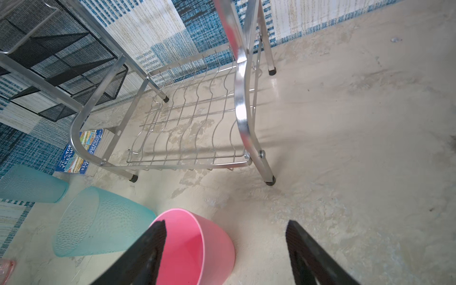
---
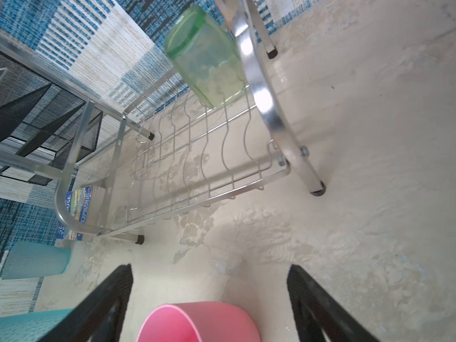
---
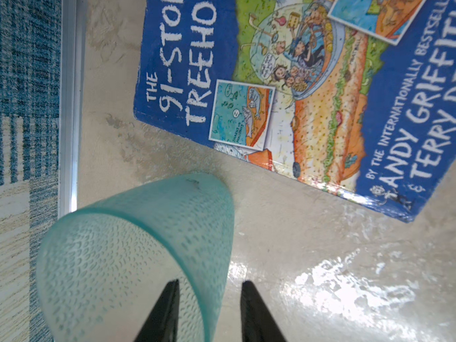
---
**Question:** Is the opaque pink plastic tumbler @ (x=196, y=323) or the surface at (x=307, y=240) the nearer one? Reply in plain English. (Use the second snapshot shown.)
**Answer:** The opaque pink plastic tumbler @ (x=196, y=323) is closest.

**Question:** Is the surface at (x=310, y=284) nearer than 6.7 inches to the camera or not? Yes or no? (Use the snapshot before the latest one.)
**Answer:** Yes.

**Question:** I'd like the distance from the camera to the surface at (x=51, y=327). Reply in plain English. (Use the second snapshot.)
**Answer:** Somewhere near 6.3 inches.

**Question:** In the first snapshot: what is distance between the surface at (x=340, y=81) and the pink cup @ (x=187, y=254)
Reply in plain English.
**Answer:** Somewhere around 14.0 inches.

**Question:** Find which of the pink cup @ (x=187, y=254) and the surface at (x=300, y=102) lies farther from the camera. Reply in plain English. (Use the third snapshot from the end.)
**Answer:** The surface at (x=300, y=102) sits farther back.

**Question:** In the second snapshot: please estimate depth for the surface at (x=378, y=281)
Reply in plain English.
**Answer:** 6.9 inches, roughly.

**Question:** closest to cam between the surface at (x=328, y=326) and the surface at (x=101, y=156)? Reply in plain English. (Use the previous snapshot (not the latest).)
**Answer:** Should be the surface at (x=328, y=326).

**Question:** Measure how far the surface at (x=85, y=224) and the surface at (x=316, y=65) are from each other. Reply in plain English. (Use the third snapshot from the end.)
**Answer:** The distance is about 17.3 inches.

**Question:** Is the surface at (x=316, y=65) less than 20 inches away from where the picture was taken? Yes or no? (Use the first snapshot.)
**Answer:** Yes.

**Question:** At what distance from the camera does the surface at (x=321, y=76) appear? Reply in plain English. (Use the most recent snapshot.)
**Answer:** Approximately 5.2 inches.

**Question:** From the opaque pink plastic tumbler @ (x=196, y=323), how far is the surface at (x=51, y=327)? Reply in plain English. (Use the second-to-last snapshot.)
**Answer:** ~5.6 inches

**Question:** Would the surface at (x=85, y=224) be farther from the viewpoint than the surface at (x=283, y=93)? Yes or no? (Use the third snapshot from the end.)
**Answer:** No.

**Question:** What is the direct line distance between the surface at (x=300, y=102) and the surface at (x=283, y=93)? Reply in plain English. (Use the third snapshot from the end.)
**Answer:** Just about 1.6 inches.

